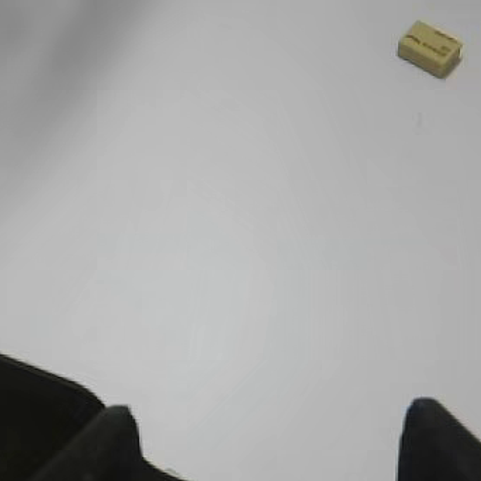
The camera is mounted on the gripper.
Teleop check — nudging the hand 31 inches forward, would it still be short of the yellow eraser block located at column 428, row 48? No
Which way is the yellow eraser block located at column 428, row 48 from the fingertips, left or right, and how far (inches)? 3.7 inches right
